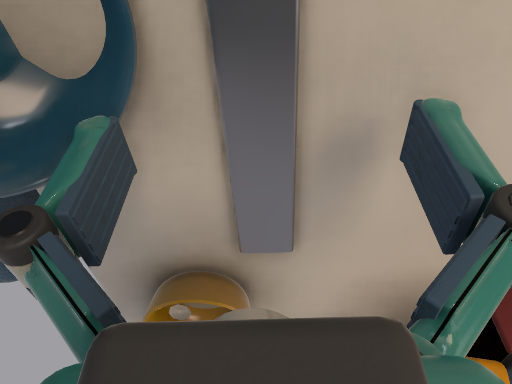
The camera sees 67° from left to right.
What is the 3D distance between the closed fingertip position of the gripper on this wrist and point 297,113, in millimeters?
24

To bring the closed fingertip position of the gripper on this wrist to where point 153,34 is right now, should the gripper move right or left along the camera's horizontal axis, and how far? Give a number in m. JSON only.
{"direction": "left", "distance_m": 0.038}

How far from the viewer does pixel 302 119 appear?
15.7 cm

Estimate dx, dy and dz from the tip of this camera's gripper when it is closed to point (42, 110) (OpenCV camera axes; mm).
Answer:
(-83, -11, 10)

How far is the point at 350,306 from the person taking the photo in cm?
26.4

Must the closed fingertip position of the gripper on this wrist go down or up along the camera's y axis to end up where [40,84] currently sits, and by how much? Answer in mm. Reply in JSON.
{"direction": "up", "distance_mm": 20}

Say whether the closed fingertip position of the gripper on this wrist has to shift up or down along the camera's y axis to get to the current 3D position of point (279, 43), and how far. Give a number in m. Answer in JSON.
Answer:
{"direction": "up", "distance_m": 0.030}

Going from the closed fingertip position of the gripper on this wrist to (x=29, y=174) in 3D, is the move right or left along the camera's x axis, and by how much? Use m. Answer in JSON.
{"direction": "left", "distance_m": 0.080}

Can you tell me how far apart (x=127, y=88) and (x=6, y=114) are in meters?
0.05

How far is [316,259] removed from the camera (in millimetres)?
225

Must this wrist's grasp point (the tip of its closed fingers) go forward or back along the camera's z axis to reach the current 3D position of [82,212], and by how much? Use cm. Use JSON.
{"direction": "back", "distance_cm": 3.1}

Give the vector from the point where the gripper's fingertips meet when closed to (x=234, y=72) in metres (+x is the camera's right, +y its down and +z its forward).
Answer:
(-0.011, -0.023, 0.002)

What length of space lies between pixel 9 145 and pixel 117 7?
0.06 metres

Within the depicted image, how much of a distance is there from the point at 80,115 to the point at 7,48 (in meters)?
0.03

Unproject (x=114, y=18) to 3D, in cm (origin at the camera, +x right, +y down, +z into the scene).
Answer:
(-4.6, -5.7, 12.6)

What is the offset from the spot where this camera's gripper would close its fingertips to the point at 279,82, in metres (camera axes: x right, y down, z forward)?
(0.006, -0.020, 0.005)

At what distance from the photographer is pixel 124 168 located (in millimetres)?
132

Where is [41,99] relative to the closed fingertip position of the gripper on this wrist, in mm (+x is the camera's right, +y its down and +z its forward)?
(-83, -15, 9)

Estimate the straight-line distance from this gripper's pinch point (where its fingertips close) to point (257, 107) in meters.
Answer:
0.02

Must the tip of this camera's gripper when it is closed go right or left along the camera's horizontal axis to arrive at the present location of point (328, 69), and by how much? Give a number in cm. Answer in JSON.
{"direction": "right", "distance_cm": 2.4}
